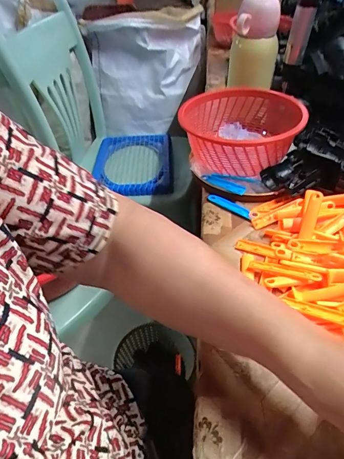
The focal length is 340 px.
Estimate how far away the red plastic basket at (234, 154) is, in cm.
51.9
